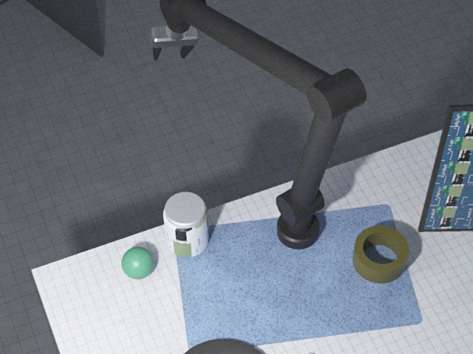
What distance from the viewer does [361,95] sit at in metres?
1.711

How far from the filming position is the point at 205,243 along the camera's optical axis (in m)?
2.132

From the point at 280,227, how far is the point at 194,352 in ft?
1.065

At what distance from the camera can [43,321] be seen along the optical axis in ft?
9.393

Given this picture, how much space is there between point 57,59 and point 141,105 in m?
0.355

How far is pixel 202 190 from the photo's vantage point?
10.255ft

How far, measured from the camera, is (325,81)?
170.8cm

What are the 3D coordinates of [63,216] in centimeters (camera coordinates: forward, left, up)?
(307.2, 51.6, -11.8)

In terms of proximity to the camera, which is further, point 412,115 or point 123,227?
point 412,115

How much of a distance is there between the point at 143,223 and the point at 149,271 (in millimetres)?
982

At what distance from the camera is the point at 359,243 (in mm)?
2098

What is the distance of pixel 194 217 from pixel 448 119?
1.840 ft

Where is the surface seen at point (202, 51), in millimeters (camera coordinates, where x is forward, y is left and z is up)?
(3469, 113, 423)

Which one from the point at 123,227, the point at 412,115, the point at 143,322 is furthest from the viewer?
the point at 412,115

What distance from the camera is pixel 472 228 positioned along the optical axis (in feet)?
6.671

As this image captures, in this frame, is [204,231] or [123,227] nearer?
[204,231]

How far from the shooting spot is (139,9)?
3.587 m
